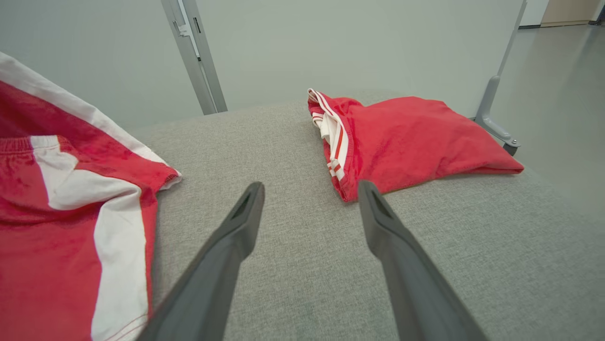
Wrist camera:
Camera-to-surface at (198, 233) range? Answer in cm. A rough figure will do. Answer: 21
Along the viewing direction, how far away is the surface at (316, 163)? Answer in cm. A rough figure will do. Answer: 27
From the camera, how far is the surface at (101, 284)? Answer in cm. A rough figure will do. Answer: 16
Between the surface at (101, 284) and the surface at (210, 134), what's the distance? Answer in cm. A rough figure will do. Answer: 23
So how far away from us is the surface at (544, 267) in this picture? Answer in cm. A rough figure will do. Answer: 17
Please compute the straight-line distance between the surface at (544, 267) and the surface at (198, 233). Answer in cm. A rough figure will do. Answer: 28
